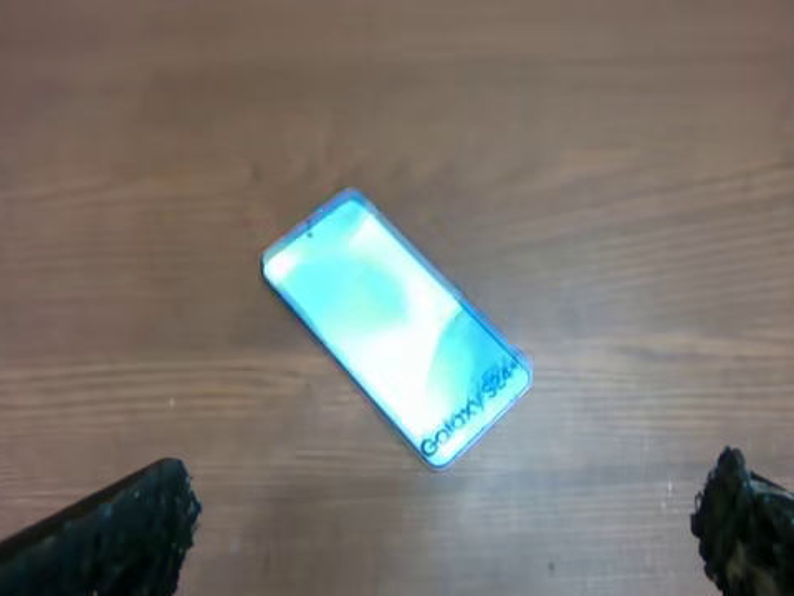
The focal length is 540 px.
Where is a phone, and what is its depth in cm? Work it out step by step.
Position in the image: (430, 361)
Edges: (295, 229), (490, 424)
Span in pixels = √((490 − 295)² + (424 − 229)²) = 276 px
Actual span ≈ 16.0 cm
Distance = focal length × actual span / span in pixels = 540 × 16.0 / 276 = 31.3 cm
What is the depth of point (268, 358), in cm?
30.3
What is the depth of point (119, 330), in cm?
30.5
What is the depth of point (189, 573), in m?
0.26
